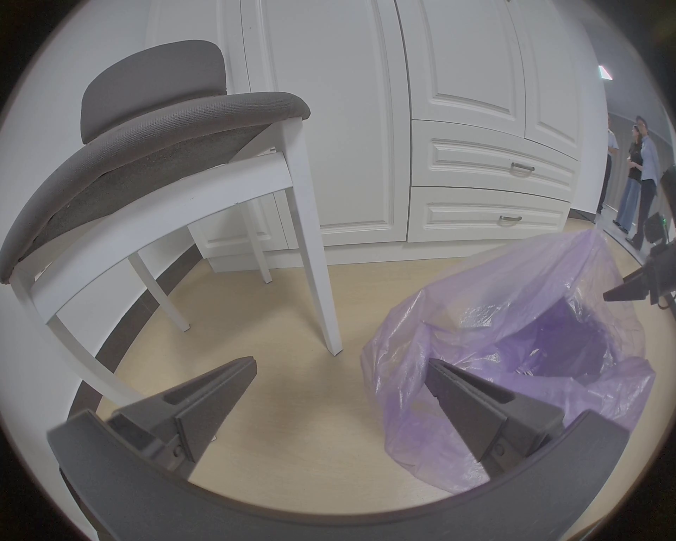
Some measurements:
**Question:** Does the point at x=401, y=170 sit beyond the 1000 millimetres mark from the camera? True or false?
**Answer:** false

**Question:** how much behind the point at x=189, y=188 is the point at x=452, y=137
**Answer:** About 255 millimetres further away.

**Question:** Please report the distance between the lens and the point at x=473, y=176.
**Answer:** It's 423 millimetres away.

**Question:** For the point at x=260, y=431 and the point at x=251, y=277, whose distance to the camera is larger?
**Answer:** The point at x=251, y=277 is deeper.

**Question:** Camera distance of the point at x=362, y=159?
**Answer:** Maybe 436 millimetres.

**Question:** Estimate the distance that separates the point at x=189, y=188 and the point at x=251, y=277.
**Answer:** It comes to 590 millimetres.

**Question:** Compute the norm of the vector from the point at x=362, y=159 to the point at x=260, y=431.
**Answer:** 659 millimetres

**Question:** Judging from the image, how far is the point at x=452, y=137 from the point at x=473, y=176?
**Answer:** Somewhere around 133 millimetres.

